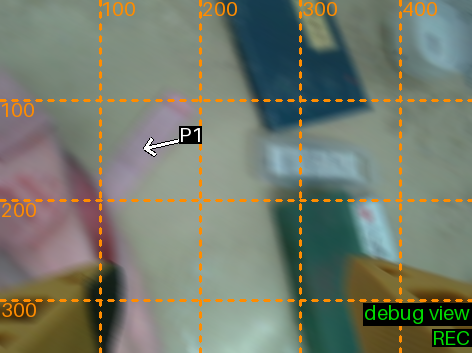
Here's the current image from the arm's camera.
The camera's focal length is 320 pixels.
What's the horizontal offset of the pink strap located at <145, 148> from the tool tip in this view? 6.4 cm left
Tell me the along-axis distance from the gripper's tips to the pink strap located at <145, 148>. 15.1 cm
